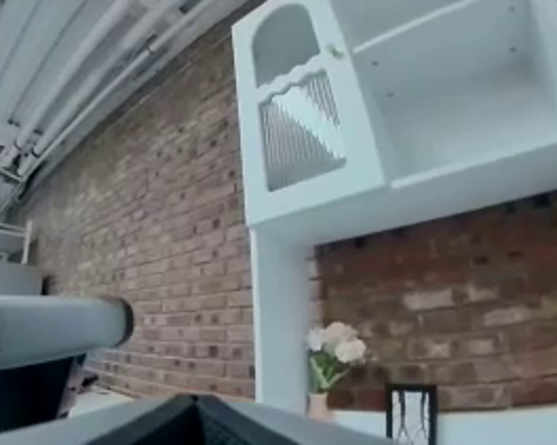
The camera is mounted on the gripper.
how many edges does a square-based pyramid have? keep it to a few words eight edges
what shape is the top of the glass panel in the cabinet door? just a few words a rounded arch
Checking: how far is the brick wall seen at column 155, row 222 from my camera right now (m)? 1.47
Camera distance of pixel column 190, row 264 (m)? 1.27
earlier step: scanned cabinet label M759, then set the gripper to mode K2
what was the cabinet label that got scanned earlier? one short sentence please the cabinet label scanned was M759.
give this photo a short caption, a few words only white cabinet with flowers below
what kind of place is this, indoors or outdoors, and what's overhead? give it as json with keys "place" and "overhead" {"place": "indoors", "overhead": "white pipes"}
